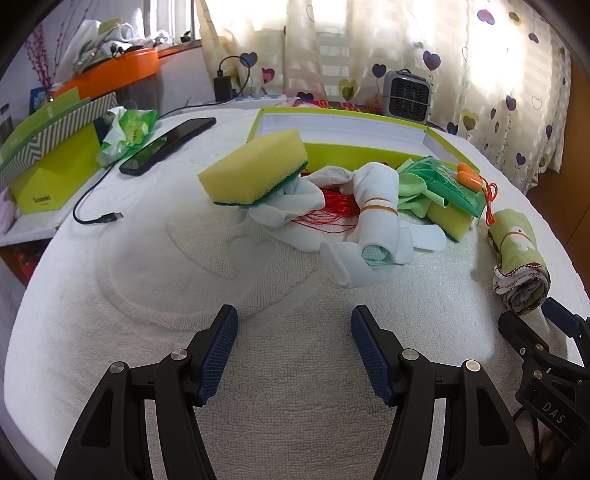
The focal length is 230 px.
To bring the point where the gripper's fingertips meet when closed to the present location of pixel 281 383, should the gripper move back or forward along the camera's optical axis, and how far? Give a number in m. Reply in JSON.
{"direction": "back", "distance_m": 0.032}

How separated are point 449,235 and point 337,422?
0.177 metres

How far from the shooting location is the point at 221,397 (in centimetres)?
9.2

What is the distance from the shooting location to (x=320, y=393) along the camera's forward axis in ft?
0.313

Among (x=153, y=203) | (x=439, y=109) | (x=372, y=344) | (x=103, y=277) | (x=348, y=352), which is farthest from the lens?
(x=439, y=109)

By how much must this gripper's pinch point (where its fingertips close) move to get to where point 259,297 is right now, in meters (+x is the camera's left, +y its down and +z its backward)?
(0.020, -0.007, 0.000)

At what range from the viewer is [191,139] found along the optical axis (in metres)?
0.290

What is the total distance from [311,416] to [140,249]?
168 millimetres

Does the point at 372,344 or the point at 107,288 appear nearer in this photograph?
the point at 372,344

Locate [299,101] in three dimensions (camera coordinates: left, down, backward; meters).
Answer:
(-0.016, -0.411, -0.529)

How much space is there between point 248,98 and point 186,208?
43.2 cm

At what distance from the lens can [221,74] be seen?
16.24 inches

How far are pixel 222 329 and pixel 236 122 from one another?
0.357 meters

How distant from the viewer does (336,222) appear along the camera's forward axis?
0.174 m

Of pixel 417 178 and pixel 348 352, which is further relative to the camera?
pixel 417 178

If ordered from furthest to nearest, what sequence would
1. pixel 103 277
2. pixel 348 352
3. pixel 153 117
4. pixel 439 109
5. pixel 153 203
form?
1. pixel 439 109
2. pixel 153 117
3. pixel 153 203
4. pixel 103 277
5. pixel 348 352

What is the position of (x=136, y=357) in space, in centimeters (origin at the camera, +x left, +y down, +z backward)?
(9.3, 6.3, -9.9)

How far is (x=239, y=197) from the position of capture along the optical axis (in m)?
0.140

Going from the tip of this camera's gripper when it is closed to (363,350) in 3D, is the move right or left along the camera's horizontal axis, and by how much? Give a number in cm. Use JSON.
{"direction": "right", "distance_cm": 3.2}

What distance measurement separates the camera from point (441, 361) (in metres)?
0.102

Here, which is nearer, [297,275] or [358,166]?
[297,275]

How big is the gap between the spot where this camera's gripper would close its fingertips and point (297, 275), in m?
0.023

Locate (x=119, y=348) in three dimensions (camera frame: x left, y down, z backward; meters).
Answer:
(0.109, 0.061, -0.101)

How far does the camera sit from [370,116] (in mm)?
302

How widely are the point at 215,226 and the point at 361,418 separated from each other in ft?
0.535

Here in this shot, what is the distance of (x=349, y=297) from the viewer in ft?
0.432
